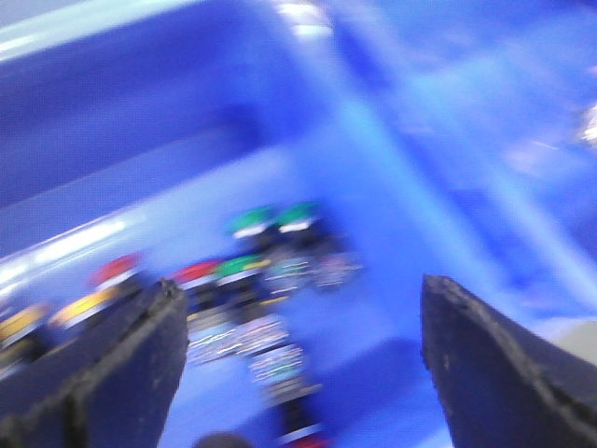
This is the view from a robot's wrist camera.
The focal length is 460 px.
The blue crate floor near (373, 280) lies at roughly 390 mm from the camera.
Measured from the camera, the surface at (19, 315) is 341 mm away.
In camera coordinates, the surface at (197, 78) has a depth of 382 mm.
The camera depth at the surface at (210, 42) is 355 mm.
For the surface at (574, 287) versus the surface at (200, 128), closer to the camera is the surface at (574, 287).
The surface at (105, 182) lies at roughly 423 mm from the camera.
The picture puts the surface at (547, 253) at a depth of 273 mm.
